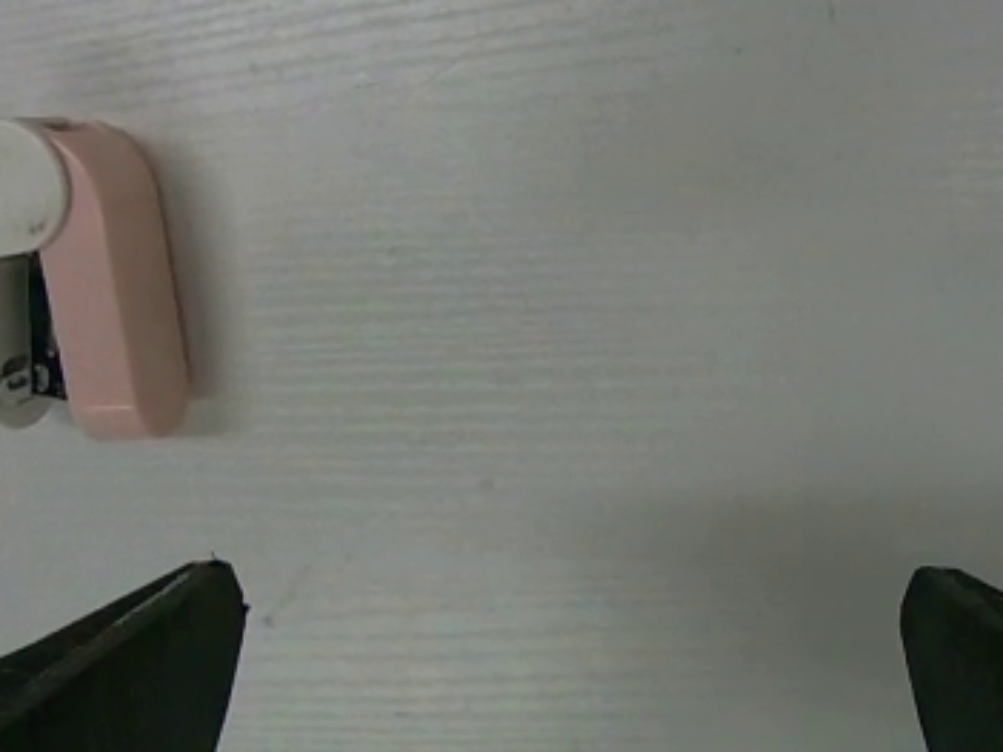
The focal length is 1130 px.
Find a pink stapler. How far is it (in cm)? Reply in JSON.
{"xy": [64, 278], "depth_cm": 21.8}
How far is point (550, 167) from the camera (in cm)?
21.6
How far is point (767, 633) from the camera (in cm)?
23.0
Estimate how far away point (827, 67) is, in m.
0.201
